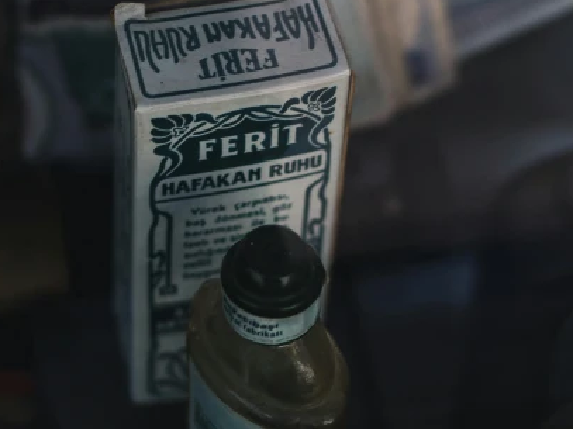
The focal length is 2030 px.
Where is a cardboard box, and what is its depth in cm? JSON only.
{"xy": [217, 152], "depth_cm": 47.6}
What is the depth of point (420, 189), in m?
0.613
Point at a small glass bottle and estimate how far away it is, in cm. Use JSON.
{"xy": [266, 405], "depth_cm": 47.3}
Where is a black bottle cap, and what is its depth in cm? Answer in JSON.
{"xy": [272, 273], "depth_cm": 45.0}
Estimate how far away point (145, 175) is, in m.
0.477
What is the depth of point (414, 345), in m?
0.570
